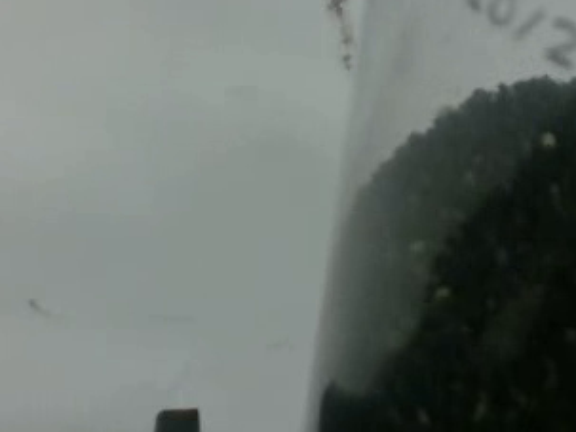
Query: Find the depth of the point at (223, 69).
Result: 28.5 cm.
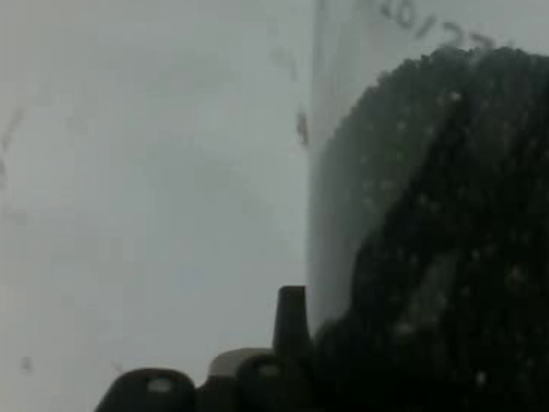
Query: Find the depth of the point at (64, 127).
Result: 35.2 cm.
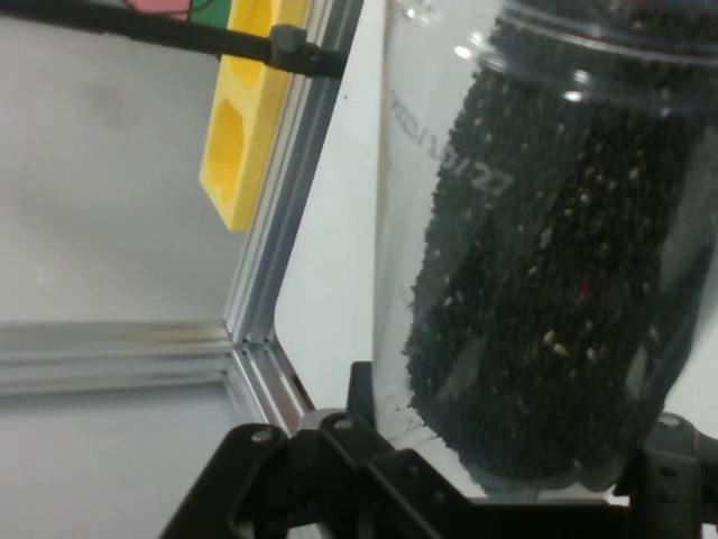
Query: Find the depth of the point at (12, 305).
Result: 69.7 cm.
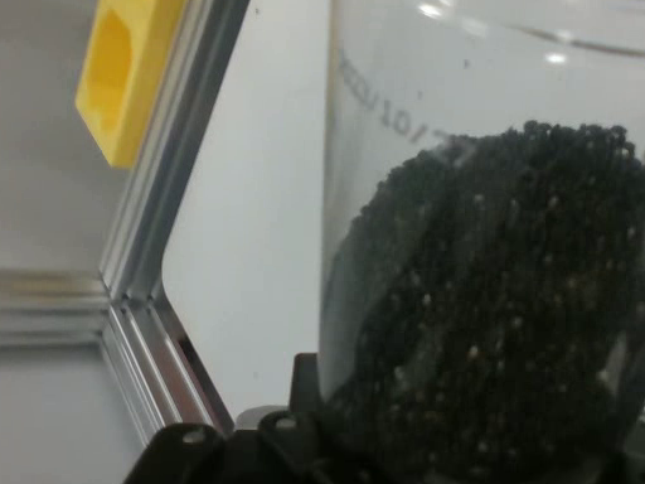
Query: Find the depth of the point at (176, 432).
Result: 13.1 cm.
